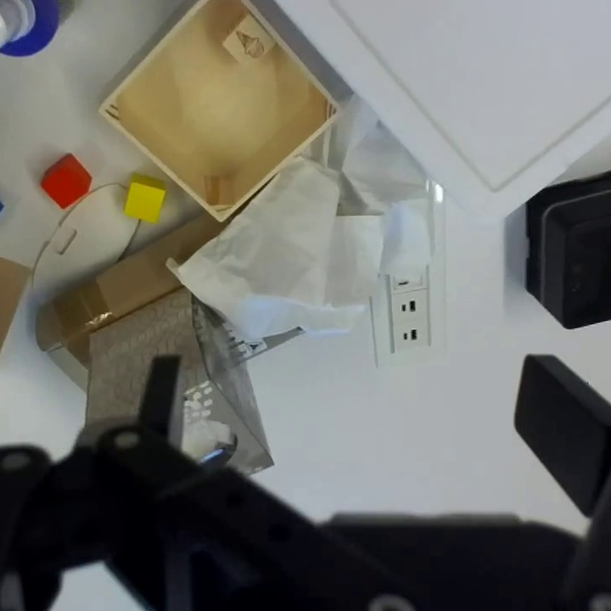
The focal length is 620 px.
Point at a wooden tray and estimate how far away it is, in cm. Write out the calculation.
Location: (221, 111)
Edges: (160, 41), (279, 170)
Size in pixels = √((279 - 160)² + (170 - 41)²) = 176 px
Physical size ≈ 13.4 cm
Depth = focal length · physical size / size in pixels = 620 · 13.4 / 176 = 47.2 cm
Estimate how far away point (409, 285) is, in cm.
64.3
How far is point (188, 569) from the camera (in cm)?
9.8
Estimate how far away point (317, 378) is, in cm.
70.4
